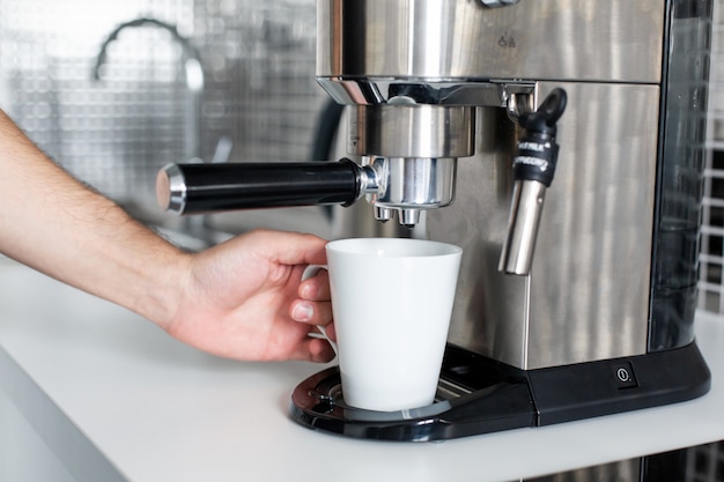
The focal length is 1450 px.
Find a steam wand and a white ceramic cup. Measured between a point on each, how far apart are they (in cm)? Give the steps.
Steam wand: at (531, 183), depth: about 84.0 cm
White ceramic cup: at (391, 317), depth: about 89.4 cm
Offset in the image plane: about 11.4 cm
Depth offset = 89.4 - 84.0 = 5.4 cm
Distance = sqrt(offset in the image plane^2 + depth offset^2) = sqrt(11.4^2 + 5.4^2) = 12.6 cm
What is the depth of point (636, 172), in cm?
97.5
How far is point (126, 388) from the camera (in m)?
1.000
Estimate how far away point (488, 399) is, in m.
0.918
